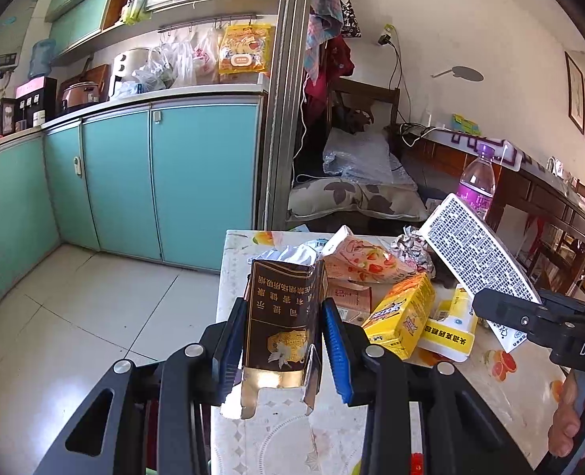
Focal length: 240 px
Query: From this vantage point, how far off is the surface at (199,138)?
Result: 74.0 centimeters
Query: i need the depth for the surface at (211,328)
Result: 9.1 centimeters
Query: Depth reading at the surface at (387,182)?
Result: 76.1 centimeters
